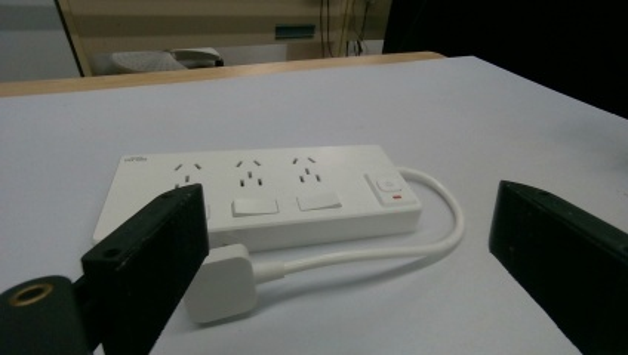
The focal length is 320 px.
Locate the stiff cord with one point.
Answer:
[413,247]

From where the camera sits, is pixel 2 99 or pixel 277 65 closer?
pixel 2 99

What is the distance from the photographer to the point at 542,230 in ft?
0.247

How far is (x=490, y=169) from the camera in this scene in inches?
13.02

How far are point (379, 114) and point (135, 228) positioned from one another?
1.194ft

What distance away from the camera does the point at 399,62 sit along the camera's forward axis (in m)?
0.579

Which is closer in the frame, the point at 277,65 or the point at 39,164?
the point at 39,164

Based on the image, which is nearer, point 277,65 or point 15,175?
point 15,175

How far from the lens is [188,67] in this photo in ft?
6.479

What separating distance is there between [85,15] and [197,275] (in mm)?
1385

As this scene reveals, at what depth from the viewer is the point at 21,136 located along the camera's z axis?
0.936 ft

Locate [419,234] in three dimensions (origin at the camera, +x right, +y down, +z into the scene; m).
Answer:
(0.081, 0.043, 0.246)

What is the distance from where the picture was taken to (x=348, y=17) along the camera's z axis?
63.52 inches

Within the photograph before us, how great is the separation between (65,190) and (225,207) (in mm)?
134

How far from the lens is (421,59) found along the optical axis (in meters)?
0.672

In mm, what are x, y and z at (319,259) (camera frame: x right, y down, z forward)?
(3, 48, 189)

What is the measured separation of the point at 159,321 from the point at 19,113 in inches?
14.33

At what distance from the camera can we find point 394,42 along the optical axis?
1548 millimetres
